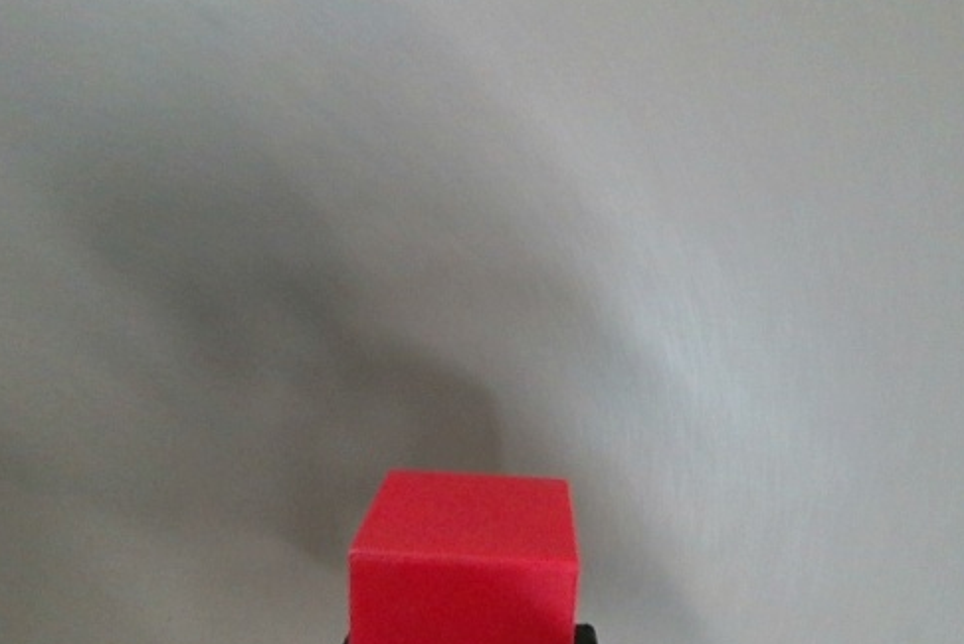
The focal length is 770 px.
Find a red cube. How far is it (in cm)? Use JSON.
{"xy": [462, 557], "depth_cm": 11.7}
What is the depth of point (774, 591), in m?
0.205
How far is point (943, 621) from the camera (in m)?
0.206
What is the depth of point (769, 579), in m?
0.204
